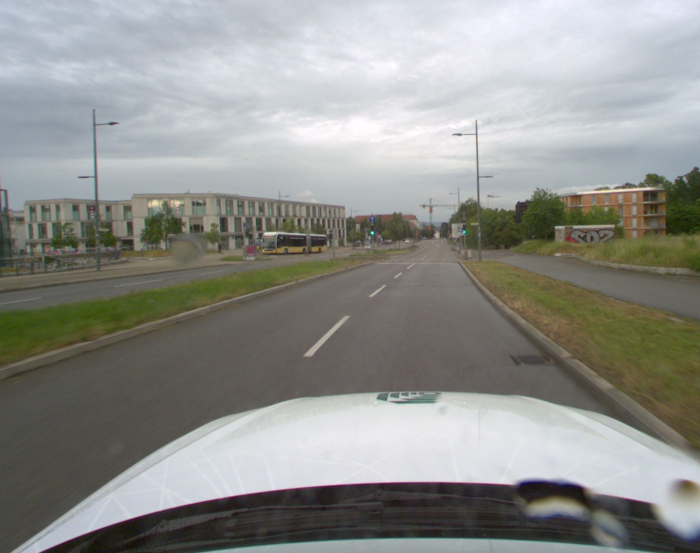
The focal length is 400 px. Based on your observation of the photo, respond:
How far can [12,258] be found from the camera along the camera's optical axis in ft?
135

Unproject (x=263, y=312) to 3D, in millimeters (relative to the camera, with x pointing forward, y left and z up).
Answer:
(9026, 1797, -757)

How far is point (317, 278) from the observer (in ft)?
55.8

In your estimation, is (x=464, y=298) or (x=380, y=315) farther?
(x=464, y=298)

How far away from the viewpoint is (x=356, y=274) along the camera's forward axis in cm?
1901

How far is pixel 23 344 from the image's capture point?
625 centimetres

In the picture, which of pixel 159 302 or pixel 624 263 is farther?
pixel 624 263

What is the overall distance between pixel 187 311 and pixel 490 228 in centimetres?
6226

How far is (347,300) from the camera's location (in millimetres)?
10579

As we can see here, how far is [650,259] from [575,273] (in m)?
3.15

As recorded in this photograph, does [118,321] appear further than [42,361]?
Yes

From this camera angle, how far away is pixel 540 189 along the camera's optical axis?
44671 millimetres

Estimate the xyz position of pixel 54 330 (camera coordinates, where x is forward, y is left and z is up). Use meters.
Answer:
(6.96, 4.50, -0.79)

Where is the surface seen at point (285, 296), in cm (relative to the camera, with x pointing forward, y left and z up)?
(1175, 174, -53)

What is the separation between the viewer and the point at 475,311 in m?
8.41

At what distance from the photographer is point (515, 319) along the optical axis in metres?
7.06

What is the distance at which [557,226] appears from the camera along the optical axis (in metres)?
40.0

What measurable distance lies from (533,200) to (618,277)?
3622cm

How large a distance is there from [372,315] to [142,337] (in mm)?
4026

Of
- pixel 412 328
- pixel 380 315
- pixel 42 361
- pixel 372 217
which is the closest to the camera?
pixel 42 361

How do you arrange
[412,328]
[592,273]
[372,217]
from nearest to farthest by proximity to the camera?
[412,328], [592,273], [372,217]

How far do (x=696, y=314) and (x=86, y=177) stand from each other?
31.8 m

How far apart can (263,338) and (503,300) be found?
5.52 metres
